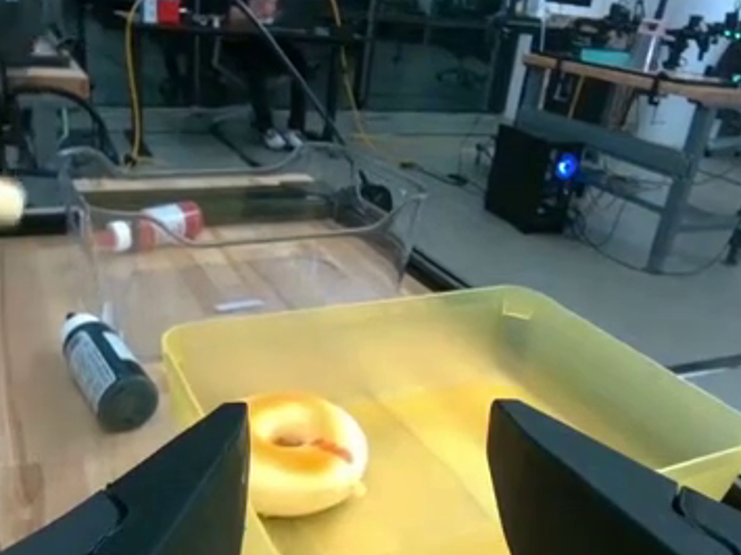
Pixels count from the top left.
> does the donut @ (307, 439) fall within 0.49 metres of gripper tips
Yes or no?
Yes.
> Left or right: where is the small dark bottle @ (111, 380) relative to the jaws?
Left.
> Along the tool's pointing axis, how far past the tip is the small dark bottle @ (111, 380)? Roughly is fine.
About 0.24 metres.
